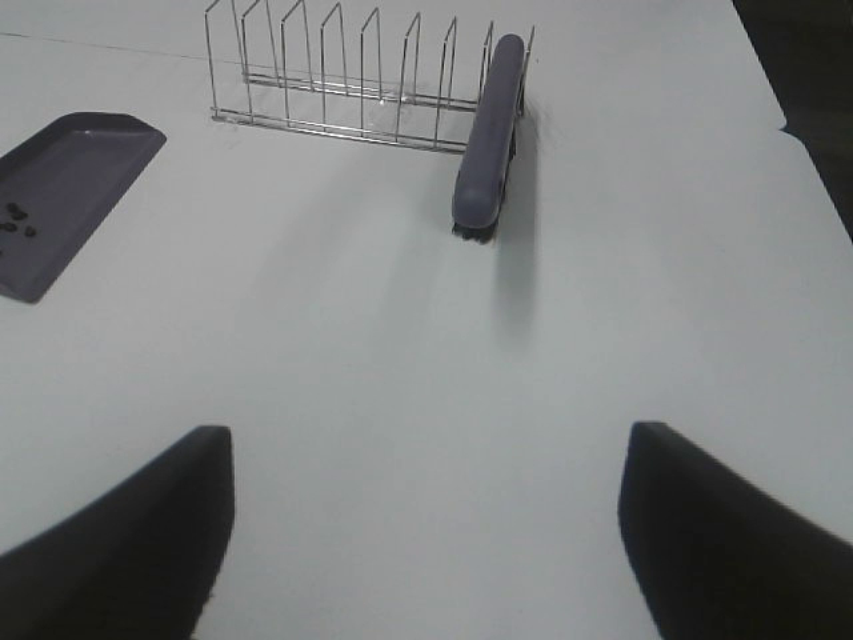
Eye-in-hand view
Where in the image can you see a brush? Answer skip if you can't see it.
(x=488, y=134)
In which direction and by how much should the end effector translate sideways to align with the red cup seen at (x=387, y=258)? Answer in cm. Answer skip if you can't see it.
skip
